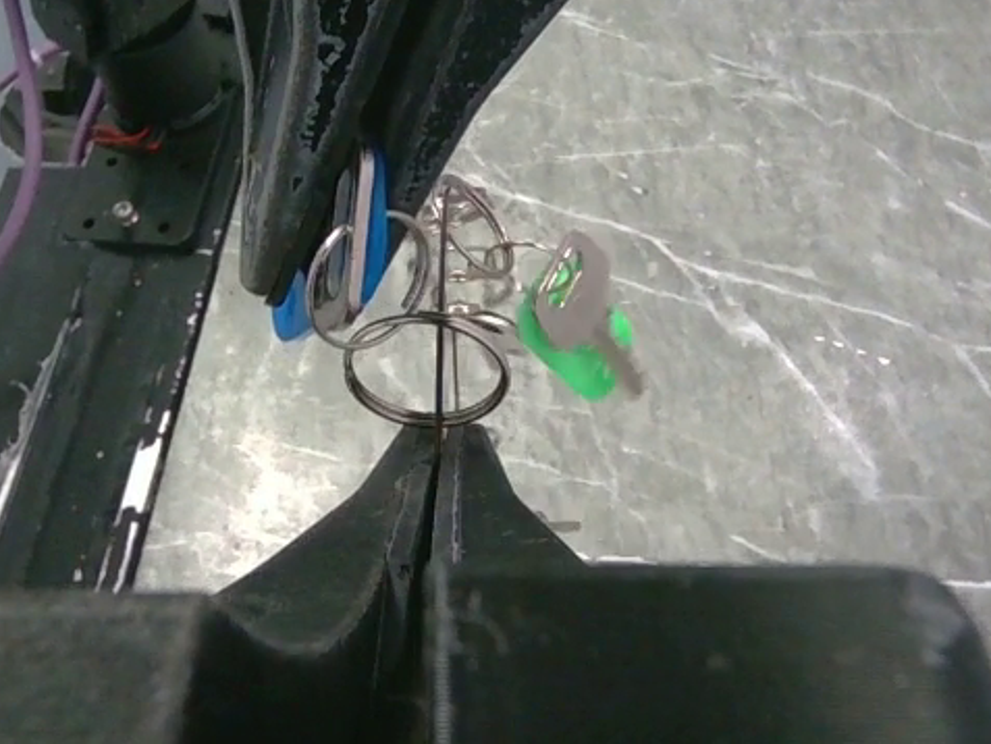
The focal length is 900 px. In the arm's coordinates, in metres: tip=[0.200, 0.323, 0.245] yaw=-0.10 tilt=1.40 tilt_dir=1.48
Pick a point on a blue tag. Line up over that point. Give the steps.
Blue tag: pixel (291, 321)
Going straight down, the gripper lands at: (447, 445)
Gap right in the picture ≈ -0.019 m
Gap up in the picture ≈ 0.004 m
Picture right, in the arm's axes = (cos(yaw), sin(yaw)) = (cos(-0.10), sin(-0.10)) = (0.995, -0.100)
Picture up, in the arm's axes = (-sin(yaw), cos(yaw)) = (0.100, 0.995)
Move = gap right · picture right + gap up · picture up = -0.019 · (0.995, -0.100) + 0.004 · (0.100, 0.995) = (-0.019, 0.006) m
Target = tip + move = (0.200, 0.323) + (-0.019, 0.006) = (0.181, 0.329) m
Distance to move = √((-0.019)² + 0.006²) = 0.01992 m
Lined up before moving (within 0.02 m)? 0.01992 < 0.02, so yes
